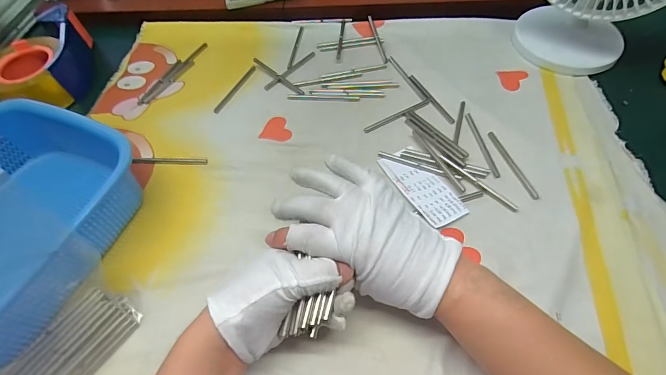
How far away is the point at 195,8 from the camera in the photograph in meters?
0.551

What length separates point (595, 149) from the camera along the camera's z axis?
395mm

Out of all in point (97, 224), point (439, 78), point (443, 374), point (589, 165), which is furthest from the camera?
point (439, 78)

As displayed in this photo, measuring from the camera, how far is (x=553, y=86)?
44.5 cm

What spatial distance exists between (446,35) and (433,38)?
1.9 cm

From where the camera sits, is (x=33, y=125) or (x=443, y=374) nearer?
(x=443, y=374)

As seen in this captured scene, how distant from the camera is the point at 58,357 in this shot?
29.3 cm

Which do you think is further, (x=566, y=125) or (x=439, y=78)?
(x=439, y=78)

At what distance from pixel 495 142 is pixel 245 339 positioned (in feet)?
1.087

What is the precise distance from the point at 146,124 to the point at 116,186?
0.481 ft

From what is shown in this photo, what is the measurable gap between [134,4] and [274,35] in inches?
8.98

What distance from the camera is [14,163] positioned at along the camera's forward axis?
1.304 ft

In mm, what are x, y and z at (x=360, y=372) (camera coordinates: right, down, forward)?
(22, 149, 290)

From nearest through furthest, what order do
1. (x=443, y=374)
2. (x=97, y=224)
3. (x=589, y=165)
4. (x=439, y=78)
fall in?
(x=443, y=374) < (x=97, y=224) < (x=589, y=165) < (x=439, y=78)

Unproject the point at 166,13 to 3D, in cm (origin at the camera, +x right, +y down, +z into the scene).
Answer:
(-25.4, -26.6, 55.0)

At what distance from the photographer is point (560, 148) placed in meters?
0.398

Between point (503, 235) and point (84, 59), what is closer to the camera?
point (503, 235)

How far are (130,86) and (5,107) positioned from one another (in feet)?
0.462

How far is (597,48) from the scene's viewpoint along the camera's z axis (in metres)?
0.464

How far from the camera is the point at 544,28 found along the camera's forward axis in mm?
497

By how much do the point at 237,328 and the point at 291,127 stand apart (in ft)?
0.835

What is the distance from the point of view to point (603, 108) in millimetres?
428

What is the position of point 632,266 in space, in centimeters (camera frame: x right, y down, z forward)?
(27.1, 7.2, 32.5)
